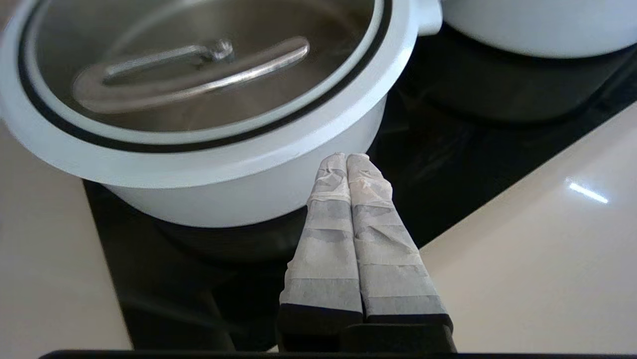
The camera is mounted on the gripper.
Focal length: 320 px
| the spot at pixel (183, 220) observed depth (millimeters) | 284 |
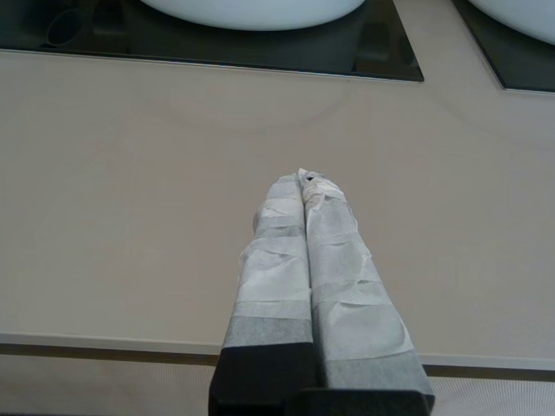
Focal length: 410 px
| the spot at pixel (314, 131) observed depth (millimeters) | 344 |
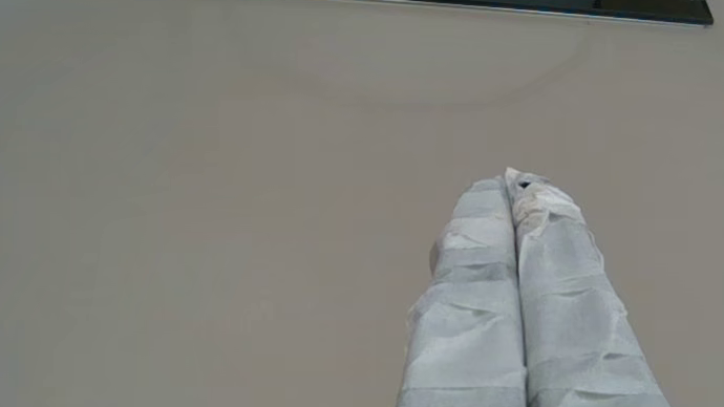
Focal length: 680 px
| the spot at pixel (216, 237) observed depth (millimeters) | 293 |
